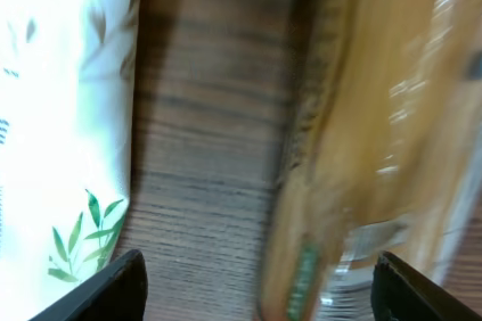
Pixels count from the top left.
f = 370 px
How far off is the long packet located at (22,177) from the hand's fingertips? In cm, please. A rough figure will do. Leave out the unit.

8

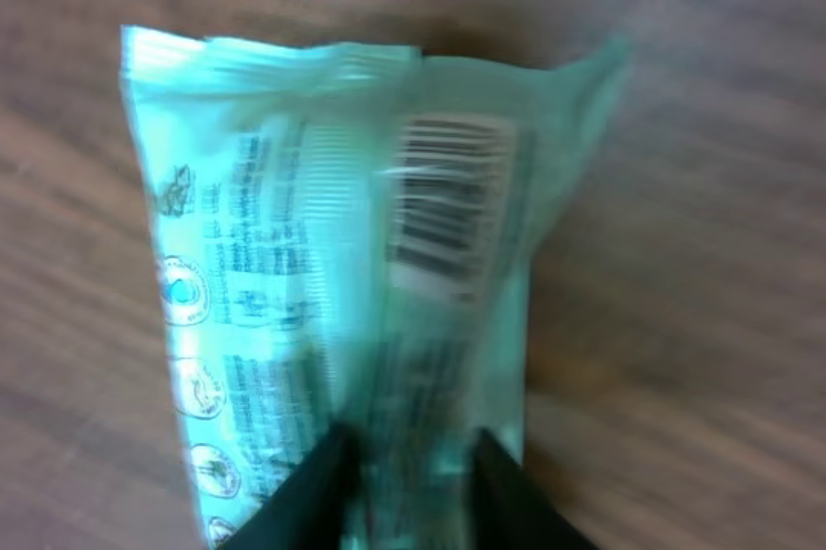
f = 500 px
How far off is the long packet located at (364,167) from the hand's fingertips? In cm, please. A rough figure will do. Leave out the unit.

5

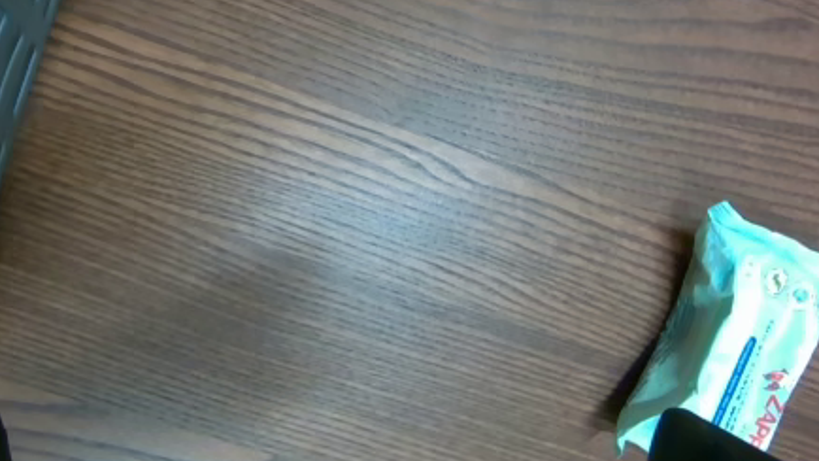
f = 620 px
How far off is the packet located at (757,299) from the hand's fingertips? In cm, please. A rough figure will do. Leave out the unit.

27

